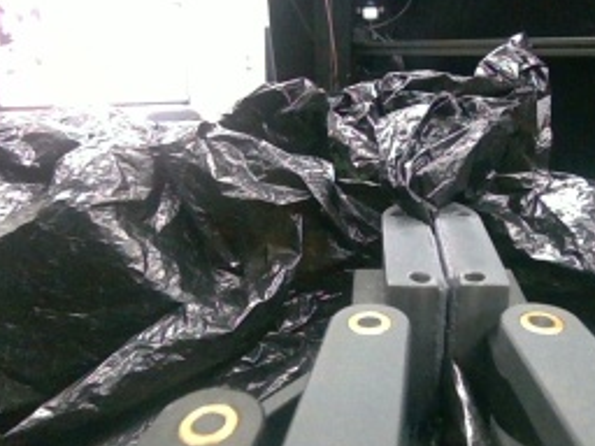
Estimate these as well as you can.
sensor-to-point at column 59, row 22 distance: 5.4ft
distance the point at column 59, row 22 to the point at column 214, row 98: 1.8ft
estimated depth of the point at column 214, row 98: 6.4ft
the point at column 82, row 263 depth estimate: 0.4ft
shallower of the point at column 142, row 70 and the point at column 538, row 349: the point at column 538, row 349
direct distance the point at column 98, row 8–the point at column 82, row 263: 6.0ft
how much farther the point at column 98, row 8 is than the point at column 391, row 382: 5.4ft
